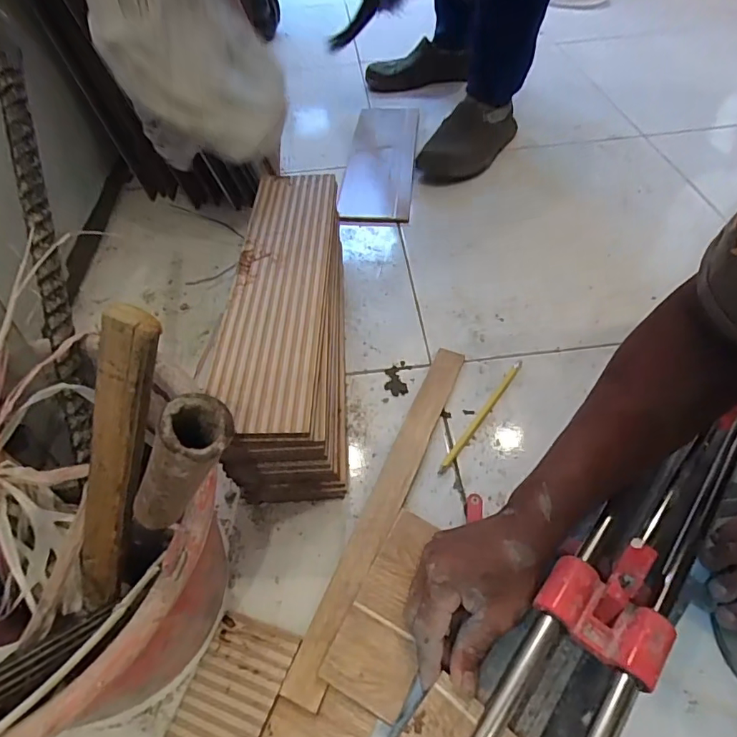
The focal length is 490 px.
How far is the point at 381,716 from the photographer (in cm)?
38.0

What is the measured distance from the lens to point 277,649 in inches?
16.17

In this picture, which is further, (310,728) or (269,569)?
(269,569)

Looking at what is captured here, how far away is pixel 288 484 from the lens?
0.480 metres

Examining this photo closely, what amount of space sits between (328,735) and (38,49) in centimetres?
91.2

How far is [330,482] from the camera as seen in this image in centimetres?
47.8

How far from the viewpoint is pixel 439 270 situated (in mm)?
758

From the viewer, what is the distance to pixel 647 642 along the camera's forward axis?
33.0 centimetres

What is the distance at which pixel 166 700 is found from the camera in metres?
0.405

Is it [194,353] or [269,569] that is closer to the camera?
[269,569]

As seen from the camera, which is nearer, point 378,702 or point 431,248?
point 378,702

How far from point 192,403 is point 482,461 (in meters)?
0.402

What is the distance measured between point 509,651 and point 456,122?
844 millimetres

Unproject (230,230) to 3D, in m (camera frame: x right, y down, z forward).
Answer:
(-0.229, -0.230, 0.818)

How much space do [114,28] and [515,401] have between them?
23.18 inches

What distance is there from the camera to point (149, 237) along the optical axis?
32.21 inches

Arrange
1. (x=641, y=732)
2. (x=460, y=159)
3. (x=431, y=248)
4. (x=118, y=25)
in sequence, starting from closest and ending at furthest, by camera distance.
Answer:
(x=641, y=732) < (x=118, y=25) < (x=431, y=248) < (x=460, y=159)

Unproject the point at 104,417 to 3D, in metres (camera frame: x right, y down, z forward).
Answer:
(-0.135, 0.025, 0.252)

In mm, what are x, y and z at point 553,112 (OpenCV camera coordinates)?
(398, -550, 1059)

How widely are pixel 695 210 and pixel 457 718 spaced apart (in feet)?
2.680

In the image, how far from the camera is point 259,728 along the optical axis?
14.84 inches

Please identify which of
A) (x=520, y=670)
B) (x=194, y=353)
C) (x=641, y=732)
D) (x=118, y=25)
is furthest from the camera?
(x=194, y=353)

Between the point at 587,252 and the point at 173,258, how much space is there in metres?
0.640
